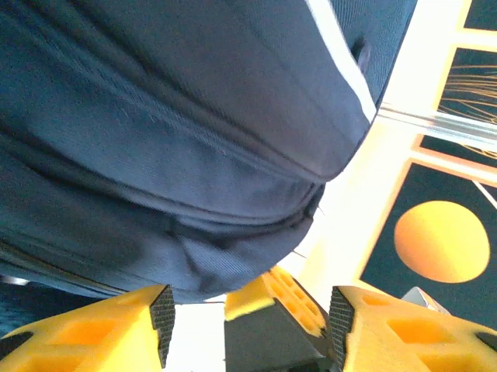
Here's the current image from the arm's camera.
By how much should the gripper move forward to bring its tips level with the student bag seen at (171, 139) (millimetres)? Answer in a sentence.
Projected onto the approach axis, the distance from the fingertips to the student bag seen at (171, 139) comes to 28 mm.
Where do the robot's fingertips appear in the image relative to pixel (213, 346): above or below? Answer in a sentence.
In the image, the robot's fingertips are above pixel (213, 346).
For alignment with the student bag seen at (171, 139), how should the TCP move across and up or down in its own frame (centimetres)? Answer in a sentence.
Aligning the claw with the student bag seen at (171, 139) in the gripper's own frame takes 2.6 cm left and 4.2 cm up.
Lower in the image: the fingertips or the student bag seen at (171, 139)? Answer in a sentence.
In the image, the fingertips appear lower than the student bag seen at (171, 139).
